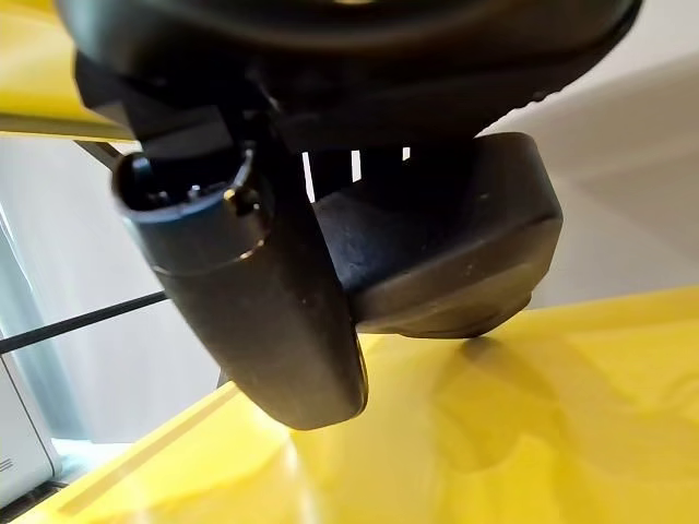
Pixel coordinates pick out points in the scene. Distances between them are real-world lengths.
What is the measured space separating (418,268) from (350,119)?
0.116 feet

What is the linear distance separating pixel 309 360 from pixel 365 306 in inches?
0.74

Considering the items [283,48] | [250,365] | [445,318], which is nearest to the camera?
[283,48]

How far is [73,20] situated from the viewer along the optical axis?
44 mm

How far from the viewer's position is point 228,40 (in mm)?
45

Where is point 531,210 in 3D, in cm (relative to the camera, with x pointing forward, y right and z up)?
(7.6, 4.2, 1.4)

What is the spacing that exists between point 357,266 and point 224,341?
35mm

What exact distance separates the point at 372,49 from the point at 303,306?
44 mm

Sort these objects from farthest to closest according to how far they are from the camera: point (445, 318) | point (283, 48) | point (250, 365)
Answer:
1. point (445, 318)
2. point (250, 365)
3. point (283, 48)

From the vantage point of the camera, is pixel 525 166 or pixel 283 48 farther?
pixel 525 166

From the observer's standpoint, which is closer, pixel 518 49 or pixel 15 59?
pixel 518 49

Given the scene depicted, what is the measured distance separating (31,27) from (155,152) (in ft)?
0.713

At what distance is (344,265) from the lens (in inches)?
3.26

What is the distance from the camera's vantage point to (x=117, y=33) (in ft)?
0.140

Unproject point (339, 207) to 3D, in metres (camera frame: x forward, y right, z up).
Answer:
(0.093, -0.003, 0.017)

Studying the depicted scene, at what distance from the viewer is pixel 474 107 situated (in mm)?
62

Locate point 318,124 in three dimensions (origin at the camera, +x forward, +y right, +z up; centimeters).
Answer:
(6.0, -0.5, 2.6)

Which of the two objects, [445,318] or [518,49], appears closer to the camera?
[518,49]

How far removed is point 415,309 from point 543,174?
46mm

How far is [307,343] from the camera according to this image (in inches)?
2.65

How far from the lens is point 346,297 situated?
7.7 cm

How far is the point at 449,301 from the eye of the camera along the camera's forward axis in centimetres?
8.2

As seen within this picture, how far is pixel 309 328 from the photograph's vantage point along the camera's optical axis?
6.6 centimetres
